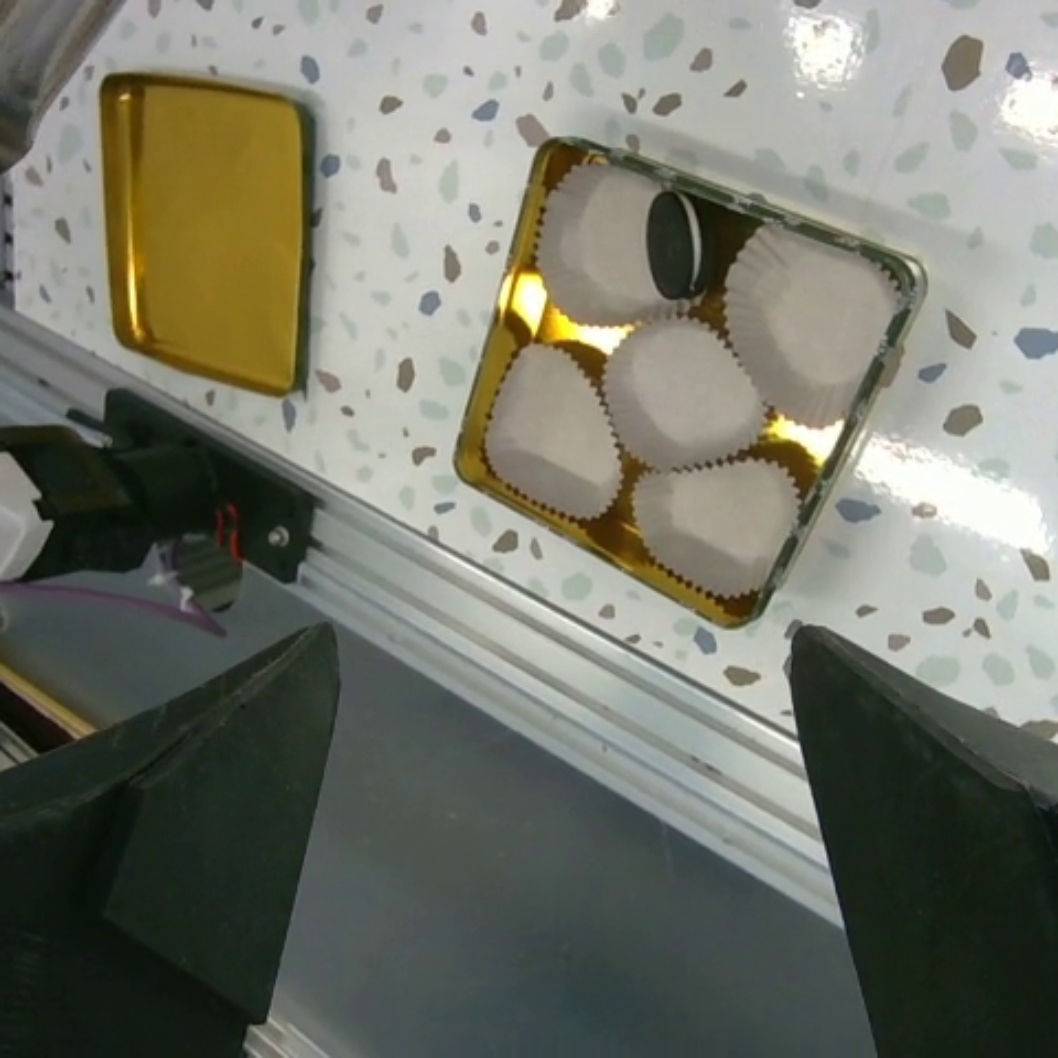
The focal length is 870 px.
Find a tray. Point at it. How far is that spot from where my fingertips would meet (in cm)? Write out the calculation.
Where the fingertips would meet: pixel (562, 647), depth ≈ 14.9 cm
Tray: pixel (810, 452), depth ≈ 37.5 cm
Forward = object depth − fingertip depth = 37.5 − 14.9 = 22.6 cm
Right of the fingertips ≈ 10.5 cm
Down from the fingertips ≈ -5.7 cm
Total distance = √(forward² + right² + down²) = √(22.6² + 10.5² + (-5.7)²) = 25.6 cm
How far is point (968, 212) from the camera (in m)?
0.35
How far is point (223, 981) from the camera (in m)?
0.10
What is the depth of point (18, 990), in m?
0.06
